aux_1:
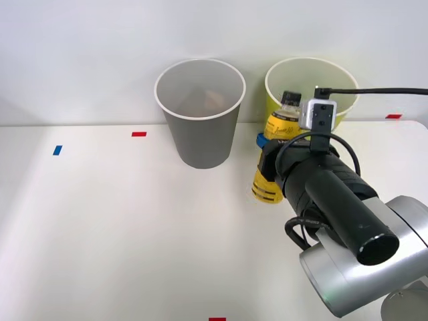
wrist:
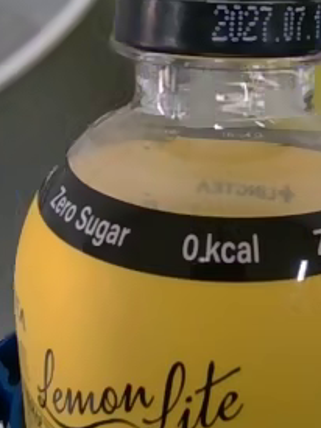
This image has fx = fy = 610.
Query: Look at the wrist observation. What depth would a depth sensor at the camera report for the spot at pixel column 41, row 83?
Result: roughly 22.7 centimetres
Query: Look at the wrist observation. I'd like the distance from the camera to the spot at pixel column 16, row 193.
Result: roughly 26.1 centimetres
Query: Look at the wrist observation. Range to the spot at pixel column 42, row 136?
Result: roughly 24.6 centimetres
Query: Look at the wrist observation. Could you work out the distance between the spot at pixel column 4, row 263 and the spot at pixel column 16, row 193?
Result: roughly 5.1 centimetres
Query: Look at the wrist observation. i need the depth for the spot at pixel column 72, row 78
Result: roughly 24.0 centimetres
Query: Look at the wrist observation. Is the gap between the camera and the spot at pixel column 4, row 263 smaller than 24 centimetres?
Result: no
